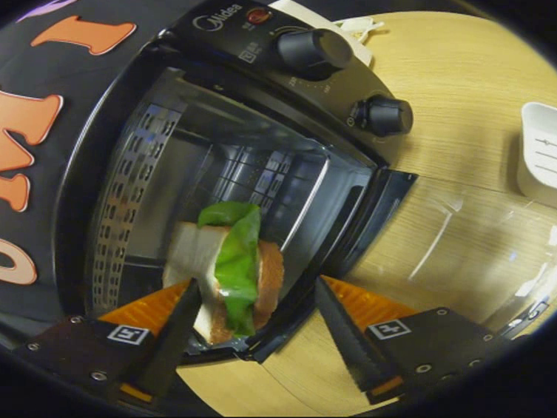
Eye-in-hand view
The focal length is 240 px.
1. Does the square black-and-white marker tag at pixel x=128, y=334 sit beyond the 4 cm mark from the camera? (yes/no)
Yes.
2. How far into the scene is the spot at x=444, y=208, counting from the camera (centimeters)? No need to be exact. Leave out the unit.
15
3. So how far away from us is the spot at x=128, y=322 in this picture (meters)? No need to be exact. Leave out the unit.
0.08
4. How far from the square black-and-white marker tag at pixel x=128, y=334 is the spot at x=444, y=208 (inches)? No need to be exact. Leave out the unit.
8
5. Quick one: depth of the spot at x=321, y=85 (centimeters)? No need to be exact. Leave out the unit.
10
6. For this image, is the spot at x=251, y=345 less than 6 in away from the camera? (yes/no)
No.
